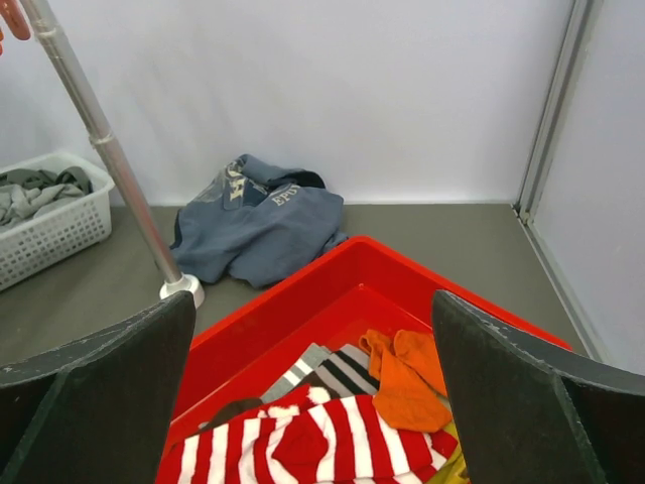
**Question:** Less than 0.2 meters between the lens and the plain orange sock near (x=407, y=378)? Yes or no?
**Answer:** no

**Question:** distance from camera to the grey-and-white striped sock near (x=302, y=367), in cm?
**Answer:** 45.7 centimeters

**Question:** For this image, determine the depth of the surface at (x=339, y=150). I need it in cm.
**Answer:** 72.5 centimeters

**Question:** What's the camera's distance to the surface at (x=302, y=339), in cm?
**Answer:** 50.0 centimeters

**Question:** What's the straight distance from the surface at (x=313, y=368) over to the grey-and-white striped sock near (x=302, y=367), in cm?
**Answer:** 1.4 centimeters

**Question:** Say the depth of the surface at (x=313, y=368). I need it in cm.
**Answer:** 45.2 centimeters

